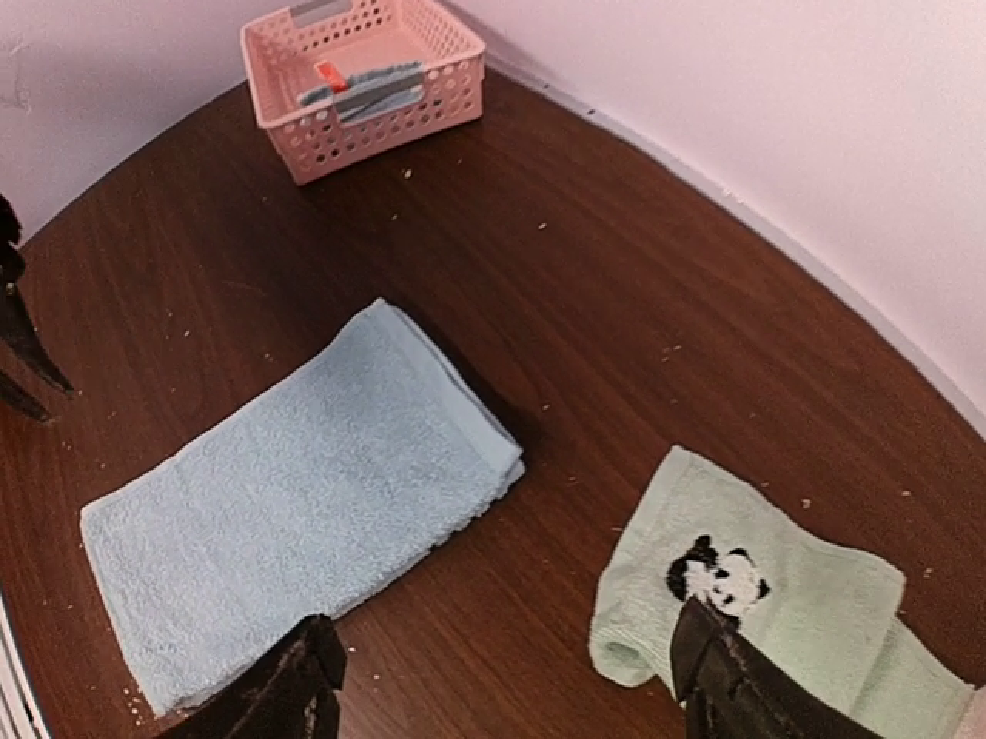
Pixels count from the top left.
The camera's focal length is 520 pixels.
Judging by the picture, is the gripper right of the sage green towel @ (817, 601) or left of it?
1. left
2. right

1.

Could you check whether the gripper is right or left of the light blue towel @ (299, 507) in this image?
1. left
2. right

2.

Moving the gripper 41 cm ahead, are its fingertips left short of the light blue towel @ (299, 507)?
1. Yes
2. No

2.

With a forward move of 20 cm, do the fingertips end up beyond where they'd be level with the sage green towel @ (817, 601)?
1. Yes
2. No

1.

